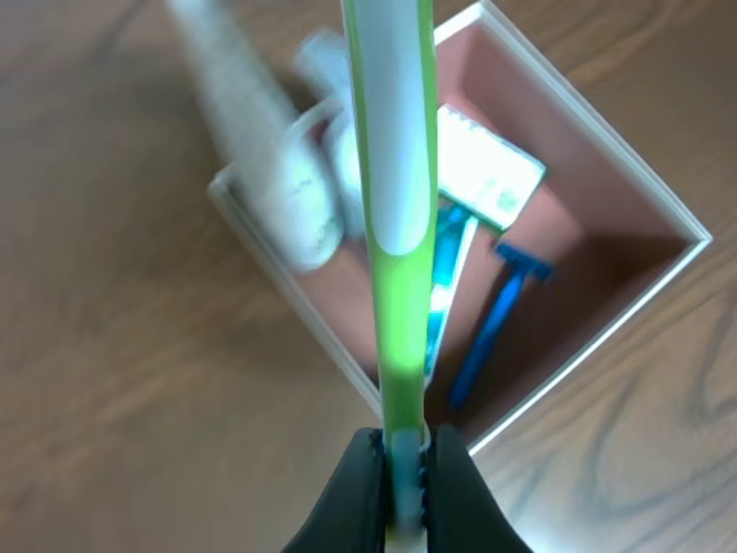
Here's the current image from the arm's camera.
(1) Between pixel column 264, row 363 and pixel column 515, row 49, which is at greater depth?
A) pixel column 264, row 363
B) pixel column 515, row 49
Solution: A
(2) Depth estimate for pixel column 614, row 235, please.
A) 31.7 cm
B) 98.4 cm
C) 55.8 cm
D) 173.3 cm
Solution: A
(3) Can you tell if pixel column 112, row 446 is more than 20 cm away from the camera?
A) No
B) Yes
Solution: B
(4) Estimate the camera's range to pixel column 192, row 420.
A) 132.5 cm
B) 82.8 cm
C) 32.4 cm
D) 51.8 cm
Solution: C
